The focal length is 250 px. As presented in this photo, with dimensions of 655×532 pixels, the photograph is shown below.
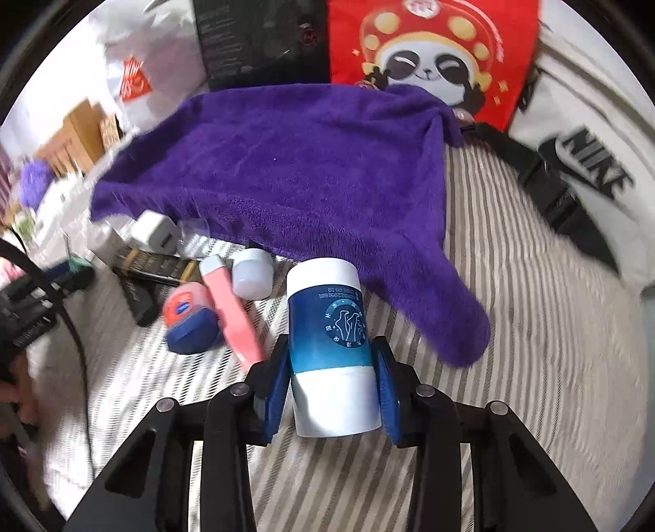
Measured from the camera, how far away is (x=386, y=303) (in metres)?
0.136

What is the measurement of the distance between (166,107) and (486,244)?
0.486 m

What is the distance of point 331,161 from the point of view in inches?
7.74

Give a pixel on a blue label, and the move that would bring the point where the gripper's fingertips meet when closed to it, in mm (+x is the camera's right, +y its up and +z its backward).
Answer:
(330, 348), offset (-2, 11, 40)

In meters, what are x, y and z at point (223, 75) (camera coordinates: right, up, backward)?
(-0.169, 0.312, -0.267)

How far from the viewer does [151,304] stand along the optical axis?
132 millimetres

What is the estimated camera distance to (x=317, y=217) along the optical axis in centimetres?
12.1

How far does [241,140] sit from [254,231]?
155mm

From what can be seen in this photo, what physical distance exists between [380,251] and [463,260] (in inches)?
2.92

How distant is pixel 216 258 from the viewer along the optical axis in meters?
0.145

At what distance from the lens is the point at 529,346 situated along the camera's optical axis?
119 mm

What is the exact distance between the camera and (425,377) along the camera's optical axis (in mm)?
116

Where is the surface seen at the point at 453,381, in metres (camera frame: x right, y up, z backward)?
(0.064, -0.055, -0.114)

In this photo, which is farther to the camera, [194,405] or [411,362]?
[411,362]

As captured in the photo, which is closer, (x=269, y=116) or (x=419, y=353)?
(x=419, y=353)

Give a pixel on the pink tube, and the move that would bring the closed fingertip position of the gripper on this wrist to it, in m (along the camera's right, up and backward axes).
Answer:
(233, 315), offset (-0.054, 0.016, 0.004)

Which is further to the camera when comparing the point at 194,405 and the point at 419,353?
the point at 419,353

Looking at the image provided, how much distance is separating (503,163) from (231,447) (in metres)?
0.328

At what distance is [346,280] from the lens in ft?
0.352
